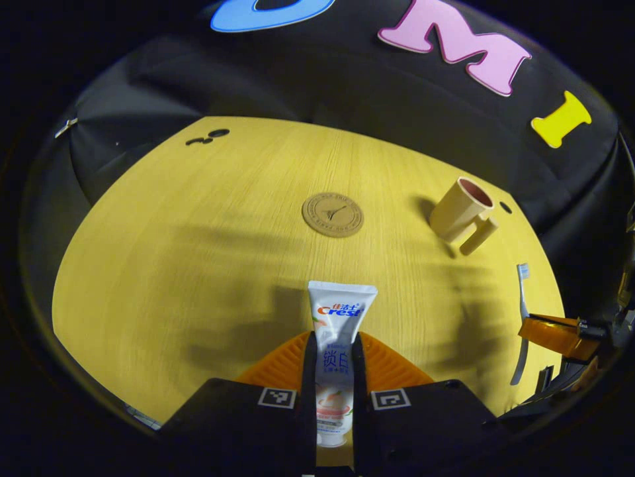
Which would the camera see as farther away: the white toothpaste tube located at (338, 318) or the cup located at (464, 212)? Reply in plain English.
That would be the cup.
Tell me which of the round brown coaster located at (333, 214) and the wooden desktop located at (192, 252) is more distant from the lens. Reply in plain English.
The round brown coaster is more distant.
Find the real distance, not the image one, between the round brown coaster located at (333, 214) and the wooden desktop located at (192, 252). Reply in plain English.
I get 19.8 centimetres.
